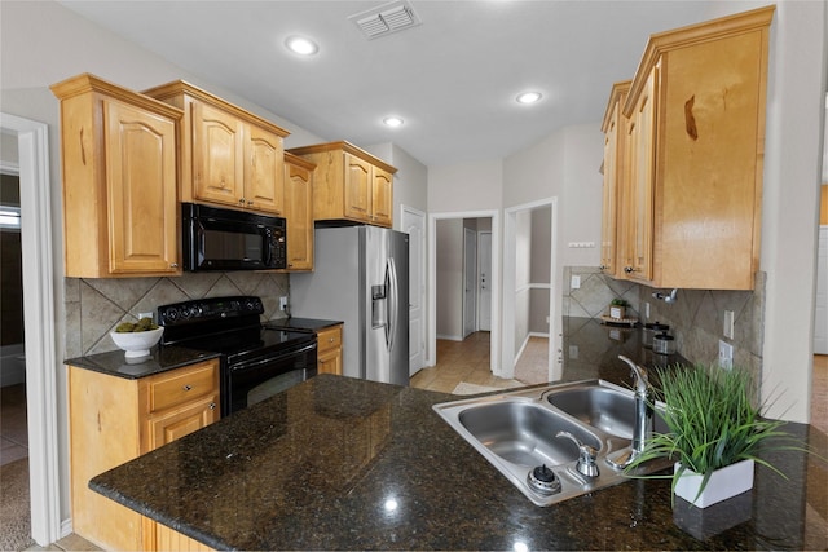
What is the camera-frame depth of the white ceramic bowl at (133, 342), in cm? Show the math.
Edge pixels: (110, 338), (163, 332)
Actual size across the view ≈ 26.3 cm
Apparent size = √((163 − 110)² + (338 − 332)²) = 53 px
Focal length ≈ 360 px
Depth = focal length × actual size / apparent size = 360 × 26.3 / 53 = 178.6 cm
